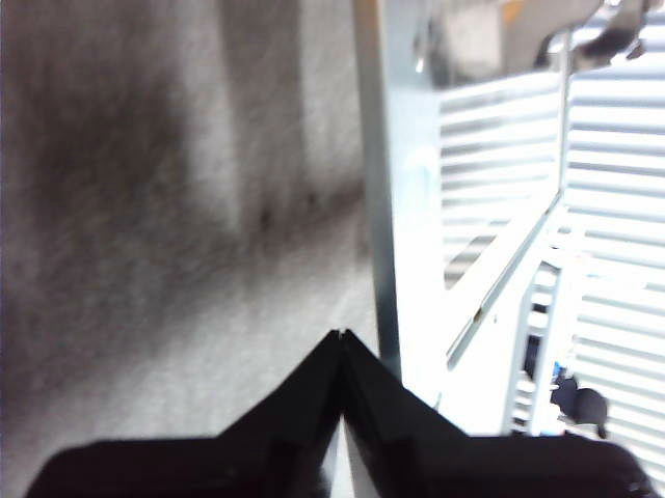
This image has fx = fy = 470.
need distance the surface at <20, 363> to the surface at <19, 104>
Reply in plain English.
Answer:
Best guess: 5 cm.
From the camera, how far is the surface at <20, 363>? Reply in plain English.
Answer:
Depth: 9 cm.
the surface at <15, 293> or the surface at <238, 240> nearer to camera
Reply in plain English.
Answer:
It looks like the surface at <15, 293> is nearer.
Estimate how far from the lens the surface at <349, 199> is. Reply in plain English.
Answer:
Close to 19 cm.
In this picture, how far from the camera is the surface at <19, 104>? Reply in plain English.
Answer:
Maybe 8 cm.
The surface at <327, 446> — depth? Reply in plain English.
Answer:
Roughly 10 cm.
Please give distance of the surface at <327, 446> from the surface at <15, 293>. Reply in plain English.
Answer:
It comes to 7 cm.
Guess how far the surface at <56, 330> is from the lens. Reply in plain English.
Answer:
About 10 cm.
